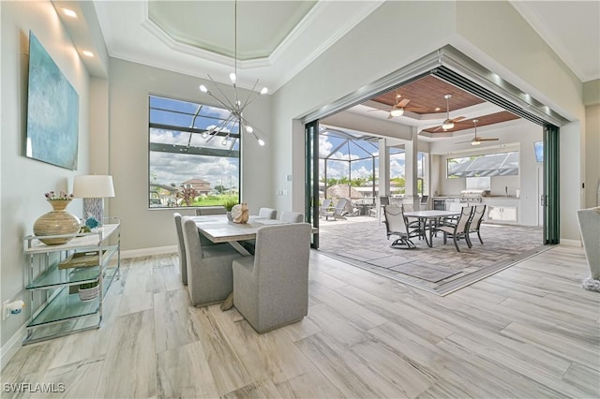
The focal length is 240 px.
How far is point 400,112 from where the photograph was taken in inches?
208

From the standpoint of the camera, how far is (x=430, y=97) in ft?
19.6

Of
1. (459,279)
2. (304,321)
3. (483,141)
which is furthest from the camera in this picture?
(483,141)

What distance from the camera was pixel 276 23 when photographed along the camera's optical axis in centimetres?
364

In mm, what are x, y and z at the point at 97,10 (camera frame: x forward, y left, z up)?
(3137, 2589, 2421)

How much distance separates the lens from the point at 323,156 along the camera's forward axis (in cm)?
1144

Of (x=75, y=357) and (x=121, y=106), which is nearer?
(x=75, y=357)

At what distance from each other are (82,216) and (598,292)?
6342 mm

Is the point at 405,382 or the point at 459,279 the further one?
the point at 459,279

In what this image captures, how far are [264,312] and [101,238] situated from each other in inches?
64.6

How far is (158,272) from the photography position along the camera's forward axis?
3.48 metres

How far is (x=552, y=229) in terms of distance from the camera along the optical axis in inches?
209

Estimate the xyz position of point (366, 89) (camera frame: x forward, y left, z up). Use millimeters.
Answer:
(3363, -908, 1514)

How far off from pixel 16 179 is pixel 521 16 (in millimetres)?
5768

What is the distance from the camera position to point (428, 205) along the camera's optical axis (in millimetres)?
9664

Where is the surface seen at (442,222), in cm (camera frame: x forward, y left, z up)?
(616, -357, -58)

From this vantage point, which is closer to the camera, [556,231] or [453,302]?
[453,302]

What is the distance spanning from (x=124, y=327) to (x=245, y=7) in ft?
12.9

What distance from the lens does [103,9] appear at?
3.19m

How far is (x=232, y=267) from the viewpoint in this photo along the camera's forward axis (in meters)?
2.32

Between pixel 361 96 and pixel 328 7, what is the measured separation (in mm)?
1169

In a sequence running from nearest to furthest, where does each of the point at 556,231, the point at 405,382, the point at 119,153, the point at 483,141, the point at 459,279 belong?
1. the point at 405,382
2. the point at 459,279
3. the point at 119,153
4. the point at 556,231
5. the point at 483,141

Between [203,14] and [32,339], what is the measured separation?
13.3 feet
